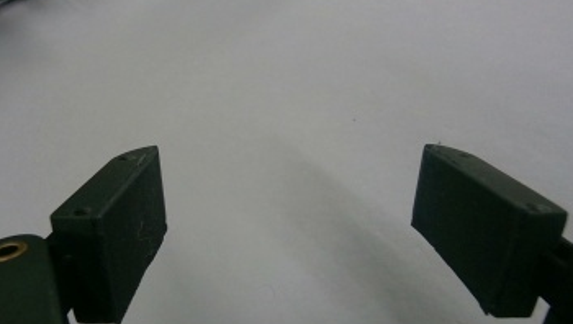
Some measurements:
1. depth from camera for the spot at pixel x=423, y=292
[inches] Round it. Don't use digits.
five inches
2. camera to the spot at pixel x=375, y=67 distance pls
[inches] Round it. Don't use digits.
seven inches
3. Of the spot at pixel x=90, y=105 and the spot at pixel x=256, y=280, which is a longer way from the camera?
the spot at pixel x=90, y=105
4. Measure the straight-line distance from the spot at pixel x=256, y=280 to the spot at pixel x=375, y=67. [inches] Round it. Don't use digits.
five inches
